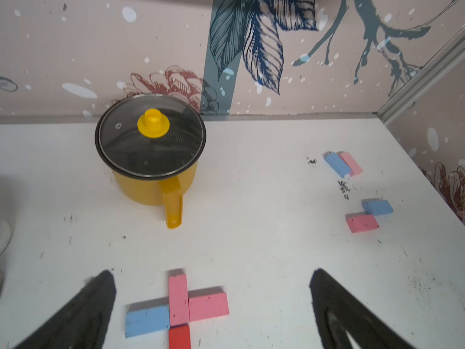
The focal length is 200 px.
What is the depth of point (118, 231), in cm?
35.9
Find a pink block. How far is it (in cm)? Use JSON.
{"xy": [208, 306], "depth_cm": 31.1}
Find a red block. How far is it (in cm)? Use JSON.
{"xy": [180, 337], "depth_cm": 28.8}
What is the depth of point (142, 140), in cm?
30.9
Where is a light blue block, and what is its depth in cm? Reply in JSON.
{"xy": [375, 207], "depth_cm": 46.2}
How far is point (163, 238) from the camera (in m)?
0.365
